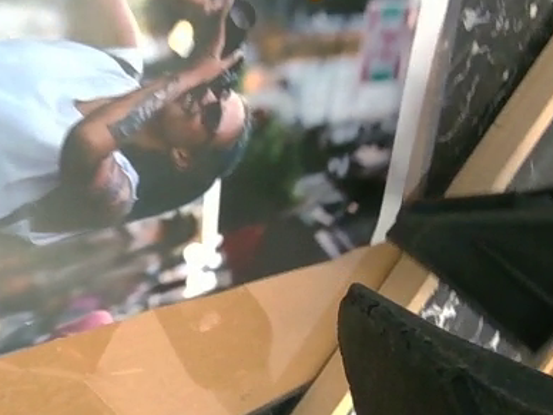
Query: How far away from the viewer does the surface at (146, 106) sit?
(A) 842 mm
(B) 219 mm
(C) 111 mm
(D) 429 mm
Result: (B)
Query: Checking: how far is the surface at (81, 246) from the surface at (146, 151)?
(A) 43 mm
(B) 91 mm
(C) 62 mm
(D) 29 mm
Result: (A)
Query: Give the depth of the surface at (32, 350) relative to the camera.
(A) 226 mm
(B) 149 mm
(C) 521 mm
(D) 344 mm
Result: (A)
